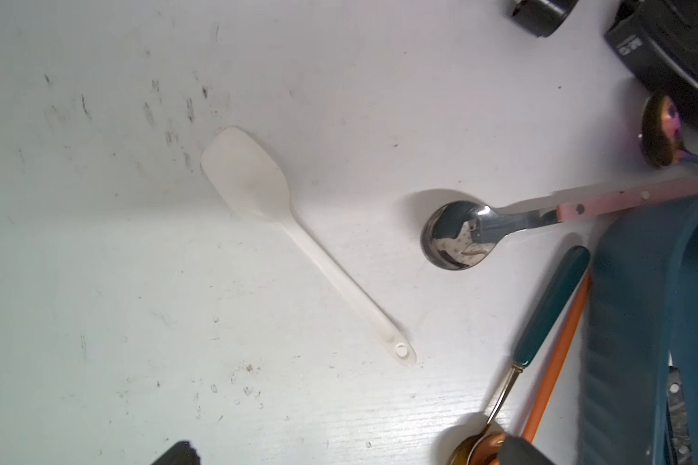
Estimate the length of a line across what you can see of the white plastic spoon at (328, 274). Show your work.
Actual span ~ 18.5 cm
Edges: (214, 139), (405, 365)
Span in the image = sqrt((405 - 214)**2 + (365 - 139)**2) = 296 px
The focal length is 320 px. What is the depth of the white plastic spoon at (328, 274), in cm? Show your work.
Depth = focal length * actual span / span in the image = 320 * 18.5 / 296 = 20.0 cm
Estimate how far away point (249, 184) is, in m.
0.199
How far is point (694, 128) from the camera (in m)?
0.209
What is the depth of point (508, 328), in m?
0.218
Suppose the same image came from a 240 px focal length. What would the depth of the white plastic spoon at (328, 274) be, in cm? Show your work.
Depth = focal length * actual span / span in the image = 240 * 18.5 / 296 = 15.0 cm
